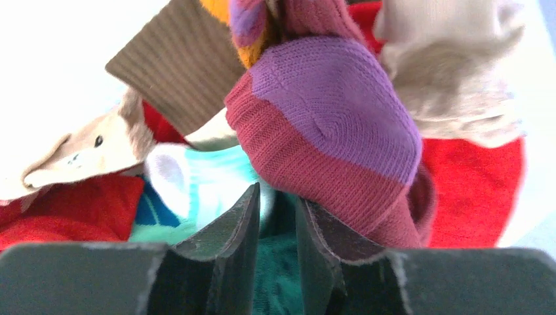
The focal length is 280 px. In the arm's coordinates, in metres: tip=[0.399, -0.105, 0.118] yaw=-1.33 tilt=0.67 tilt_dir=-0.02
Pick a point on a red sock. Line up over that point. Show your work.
Red sock: at (475, 172)
Going straight down, the gripper lands at: (276, 188)
Gap right in the picture ≈ 0.102 m
Gap up in the picture ≈ 0.010 m
Picture right, in the arm's axes = (cos(yaw), sin(yaw)) = (cos(-1.33), sin(-1.33)) = (0.238, -0.971)
Picture up, in the arm's axes = (-sin(yaw), cos(yaw)) = (0.971, 0.238)
Move = gap right · picture right + gap up · picture up = 0.102 · (0.238, -0.971) + 0.010 · (0.971, 0.238) = (0.034, -0.097) m
New position = tip + move = (0.399, -0.105) + (0.034, -0.097) = (0.433, -0.202) m
Length of the move = √(0.034² + (-0.097)²) = 0.103 m
Lined up before moving (within 0.02 m)? 0.103 ≥ 0.02, so no
